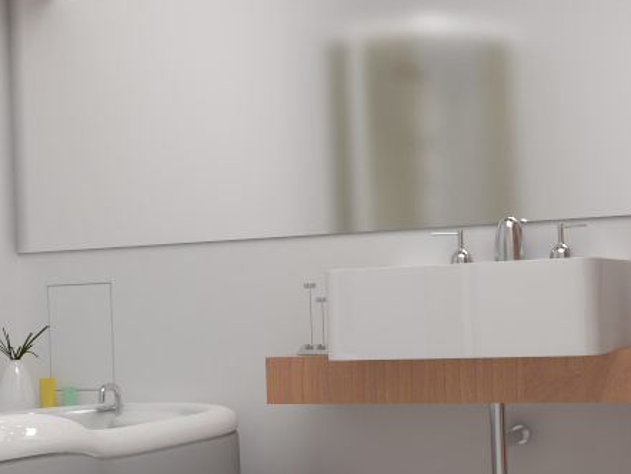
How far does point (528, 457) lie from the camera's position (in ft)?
11.1

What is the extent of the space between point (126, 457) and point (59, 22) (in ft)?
5.40

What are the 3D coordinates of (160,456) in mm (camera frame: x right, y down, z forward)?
(-376, 532, 3052)

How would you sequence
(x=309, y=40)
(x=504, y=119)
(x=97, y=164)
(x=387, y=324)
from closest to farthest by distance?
(x=387, y=324)
(x=504, y=119)
(x=309, y=40)
(x=97, y=164)

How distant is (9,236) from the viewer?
402 cm

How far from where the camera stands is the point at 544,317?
2827 mm

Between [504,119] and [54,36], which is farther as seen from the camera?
[54,36]

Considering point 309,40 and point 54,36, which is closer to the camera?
point 309,40

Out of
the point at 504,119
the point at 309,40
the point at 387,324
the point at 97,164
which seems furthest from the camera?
the point at 97,164

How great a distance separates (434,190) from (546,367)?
70 cm

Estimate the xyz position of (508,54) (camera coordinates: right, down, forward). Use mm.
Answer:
(521, -489, 3436)

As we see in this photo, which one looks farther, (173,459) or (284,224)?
(284,224)

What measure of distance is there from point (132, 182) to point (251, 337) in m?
0.62

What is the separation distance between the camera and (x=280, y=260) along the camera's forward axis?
369 centimetres

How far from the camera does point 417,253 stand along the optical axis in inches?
139

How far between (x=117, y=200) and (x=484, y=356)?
148cm

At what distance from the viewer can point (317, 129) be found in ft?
12.0

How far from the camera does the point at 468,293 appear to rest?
2898mm

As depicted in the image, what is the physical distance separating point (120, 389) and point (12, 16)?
1.25 metres

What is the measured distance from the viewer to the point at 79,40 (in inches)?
157

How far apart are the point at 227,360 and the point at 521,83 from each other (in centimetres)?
117

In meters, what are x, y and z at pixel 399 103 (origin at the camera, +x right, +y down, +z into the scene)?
(0.23, -0.37, 3.56)

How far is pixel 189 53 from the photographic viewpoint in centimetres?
383
